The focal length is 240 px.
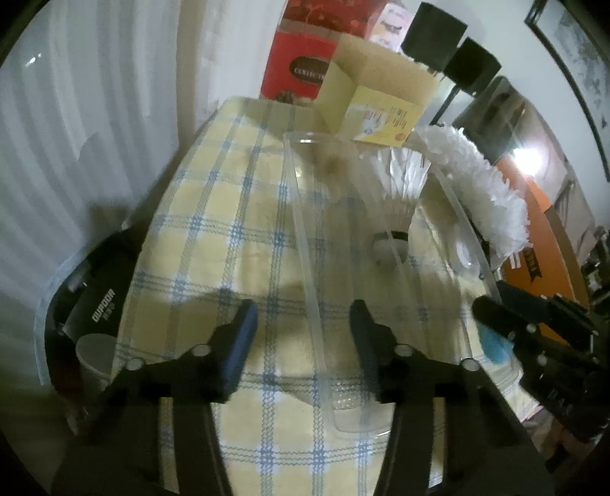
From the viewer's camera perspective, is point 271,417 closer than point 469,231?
Yes

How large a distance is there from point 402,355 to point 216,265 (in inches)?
4.50

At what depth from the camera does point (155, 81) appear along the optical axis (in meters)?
0.174

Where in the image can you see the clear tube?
(332, 267)

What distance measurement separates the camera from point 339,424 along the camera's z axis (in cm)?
10.8

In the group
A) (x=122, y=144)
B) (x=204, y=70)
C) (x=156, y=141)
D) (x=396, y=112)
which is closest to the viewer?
(x=396, y=112)

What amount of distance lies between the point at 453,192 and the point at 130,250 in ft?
1.476

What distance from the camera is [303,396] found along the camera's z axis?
11.4 centimetres

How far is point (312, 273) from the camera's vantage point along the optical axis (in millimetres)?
154

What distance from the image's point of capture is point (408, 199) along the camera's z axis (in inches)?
6.25

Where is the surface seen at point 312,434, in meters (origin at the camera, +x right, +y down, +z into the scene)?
(0.006, 0.104, 0.103)

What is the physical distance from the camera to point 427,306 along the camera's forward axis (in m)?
0.166

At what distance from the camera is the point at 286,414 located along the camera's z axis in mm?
106

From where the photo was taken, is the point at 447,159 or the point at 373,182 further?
the point at 447,159

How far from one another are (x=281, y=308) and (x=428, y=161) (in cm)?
14.9

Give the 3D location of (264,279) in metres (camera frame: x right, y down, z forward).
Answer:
(-0.023, 0.019, 0.144)

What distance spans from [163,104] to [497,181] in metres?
0.386

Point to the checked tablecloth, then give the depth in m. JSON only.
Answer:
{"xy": [214, 229], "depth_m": 0.151}

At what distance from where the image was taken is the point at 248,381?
111mm
